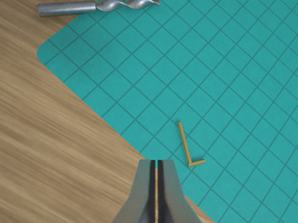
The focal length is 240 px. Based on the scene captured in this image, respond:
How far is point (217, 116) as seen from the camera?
23.0 centimetres

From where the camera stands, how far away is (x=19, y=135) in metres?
0.19

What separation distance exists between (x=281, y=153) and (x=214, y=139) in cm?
7.0

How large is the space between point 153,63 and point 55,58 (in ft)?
0.28

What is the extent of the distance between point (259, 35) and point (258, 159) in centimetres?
13.3

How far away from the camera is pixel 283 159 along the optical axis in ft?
0.76

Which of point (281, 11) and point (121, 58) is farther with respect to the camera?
point (281, 11)

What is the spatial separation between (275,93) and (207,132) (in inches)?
3.44

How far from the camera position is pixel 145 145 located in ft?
0.69

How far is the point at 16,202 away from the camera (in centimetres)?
18.1

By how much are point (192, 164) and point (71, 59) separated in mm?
139

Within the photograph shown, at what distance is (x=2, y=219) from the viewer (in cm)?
17.6

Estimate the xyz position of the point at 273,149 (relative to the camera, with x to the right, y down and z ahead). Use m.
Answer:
(0.119, 0.036, 0.232)

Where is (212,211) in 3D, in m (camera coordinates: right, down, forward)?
(0.054, 0.085, 0.206)

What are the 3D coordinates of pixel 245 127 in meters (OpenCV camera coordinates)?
(0.092, 0.015, 0.232)

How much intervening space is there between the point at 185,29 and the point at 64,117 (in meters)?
0.14

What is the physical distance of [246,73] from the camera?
9.77 inches

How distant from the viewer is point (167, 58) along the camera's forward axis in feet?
0.77

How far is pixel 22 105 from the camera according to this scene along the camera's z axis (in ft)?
0.65
